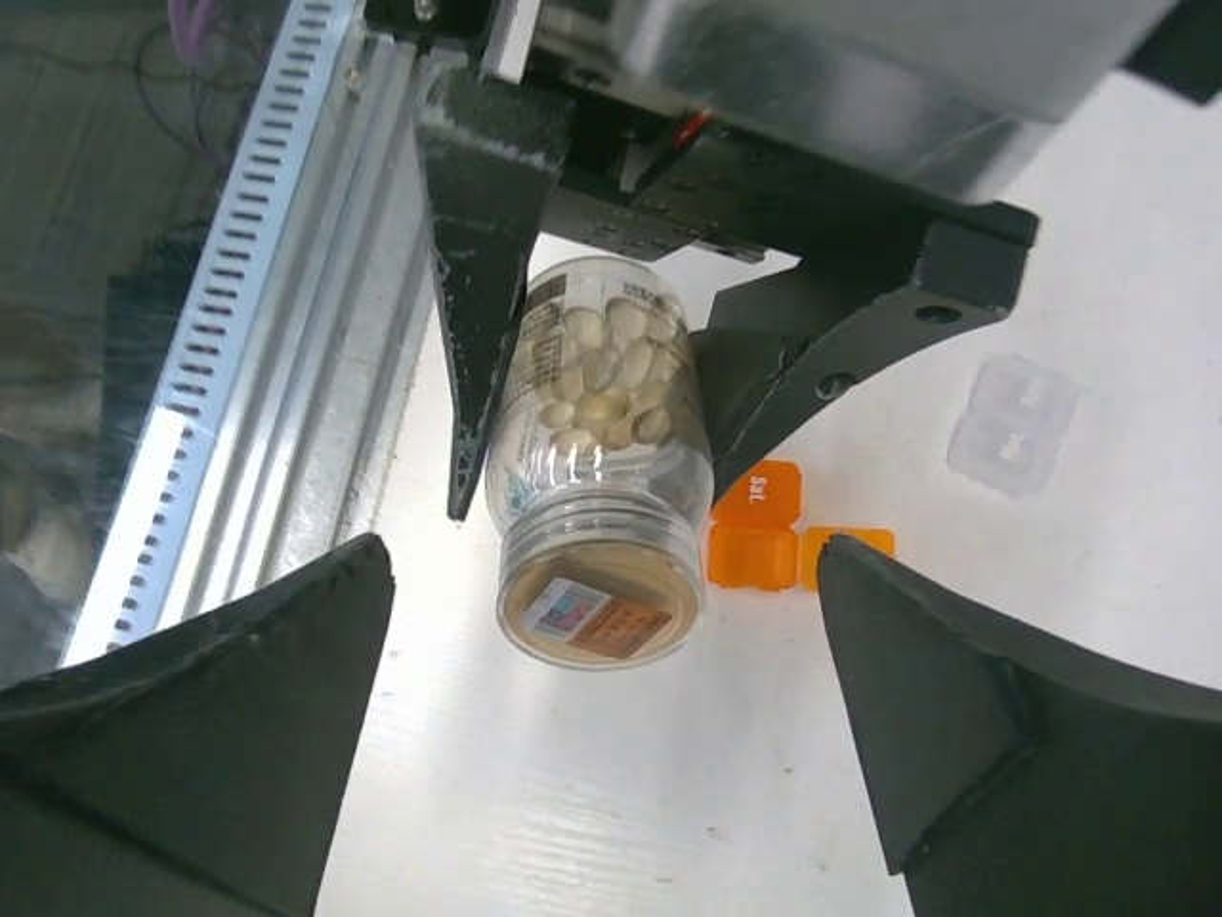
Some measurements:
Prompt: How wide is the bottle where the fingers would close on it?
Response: Approx. 4.9 centimeters

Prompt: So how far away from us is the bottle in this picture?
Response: Approx. 14.6 centimeters

